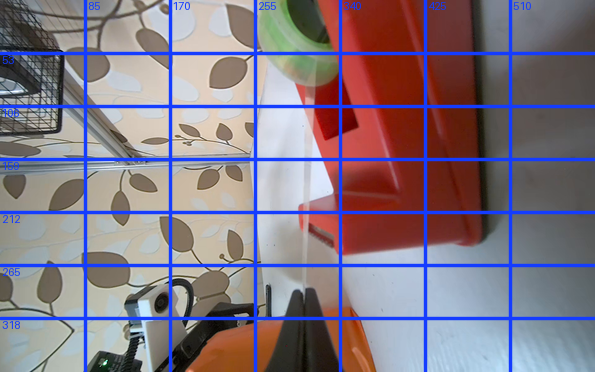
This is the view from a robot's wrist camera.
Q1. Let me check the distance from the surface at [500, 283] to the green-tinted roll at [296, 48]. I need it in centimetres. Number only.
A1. 12.1

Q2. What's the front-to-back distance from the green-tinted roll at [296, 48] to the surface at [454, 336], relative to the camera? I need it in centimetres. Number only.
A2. 2.0

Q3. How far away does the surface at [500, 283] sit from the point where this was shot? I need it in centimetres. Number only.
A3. 8.4

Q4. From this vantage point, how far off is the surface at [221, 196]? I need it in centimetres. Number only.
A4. 84.6

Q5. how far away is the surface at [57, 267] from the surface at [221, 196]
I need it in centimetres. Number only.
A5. 50.3

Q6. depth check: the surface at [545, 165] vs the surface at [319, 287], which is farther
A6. surface at [319, 287]

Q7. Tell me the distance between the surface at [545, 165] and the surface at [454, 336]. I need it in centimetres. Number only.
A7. 8.5

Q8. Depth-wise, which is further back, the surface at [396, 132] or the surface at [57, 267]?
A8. surface at [57, 267]

